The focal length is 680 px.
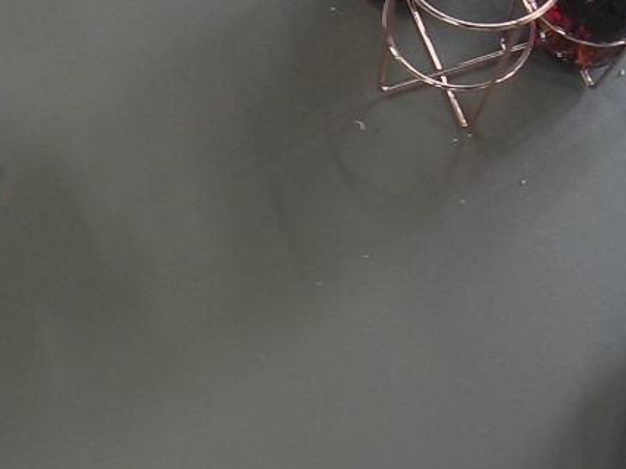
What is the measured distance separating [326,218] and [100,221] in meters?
0.136

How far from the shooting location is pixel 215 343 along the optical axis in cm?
39.5

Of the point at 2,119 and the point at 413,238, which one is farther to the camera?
the point at 2,119

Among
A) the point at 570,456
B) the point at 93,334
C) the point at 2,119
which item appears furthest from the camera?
the point at 2,119

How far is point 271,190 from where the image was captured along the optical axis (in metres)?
0.423

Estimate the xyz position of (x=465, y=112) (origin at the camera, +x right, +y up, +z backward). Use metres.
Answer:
(0.097, 0.078, -0.437)

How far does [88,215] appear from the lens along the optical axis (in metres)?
0.420

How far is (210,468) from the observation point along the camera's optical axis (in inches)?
14.73

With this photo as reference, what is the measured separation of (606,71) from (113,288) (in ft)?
1.089

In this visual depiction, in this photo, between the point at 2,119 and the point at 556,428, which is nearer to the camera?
the point at 556,428

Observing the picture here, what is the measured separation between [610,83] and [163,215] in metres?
0.299

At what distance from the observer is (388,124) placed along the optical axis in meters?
0.436

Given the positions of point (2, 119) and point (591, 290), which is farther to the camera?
point (2, 119)

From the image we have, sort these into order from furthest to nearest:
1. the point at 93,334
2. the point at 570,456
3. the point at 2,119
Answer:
the point at 2,119
the point at 93,334
the point at 570,456

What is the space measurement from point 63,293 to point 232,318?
10.0 cm

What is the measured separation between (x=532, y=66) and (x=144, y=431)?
33.0cm

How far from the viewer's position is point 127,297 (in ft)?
1.326

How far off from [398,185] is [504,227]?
0.228 ft

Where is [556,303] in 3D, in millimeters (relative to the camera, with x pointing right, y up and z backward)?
(145, -41, -399)

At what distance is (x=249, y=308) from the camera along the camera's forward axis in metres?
0.401

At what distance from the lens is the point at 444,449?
375 millimetres

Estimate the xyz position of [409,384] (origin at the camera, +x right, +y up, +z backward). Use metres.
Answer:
(0.055, -0.086, -0.386)

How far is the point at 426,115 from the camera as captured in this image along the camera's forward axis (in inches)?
17.21
